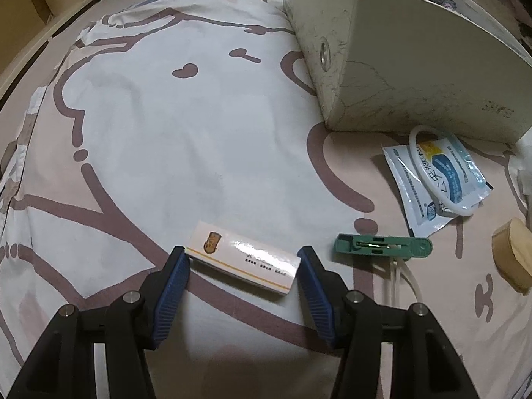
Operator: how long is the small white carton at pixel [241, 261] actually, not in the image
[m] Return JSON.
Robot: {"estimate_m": 0.06}
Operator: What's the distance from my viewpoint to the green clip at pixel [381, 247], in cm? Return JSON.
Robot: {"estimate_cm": 10}
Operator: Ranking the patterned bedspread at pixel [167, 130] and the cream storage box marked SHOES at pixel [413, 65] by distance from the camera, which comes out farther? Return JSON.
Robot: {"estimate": "patterned bedspread"}
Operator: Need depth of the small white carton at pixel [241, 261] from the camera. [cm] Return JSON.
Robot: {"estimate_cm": 11}
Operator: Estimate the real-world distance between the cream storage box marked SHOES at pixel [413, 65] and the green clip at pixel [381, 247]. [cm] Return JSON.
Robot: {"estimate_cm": 11}
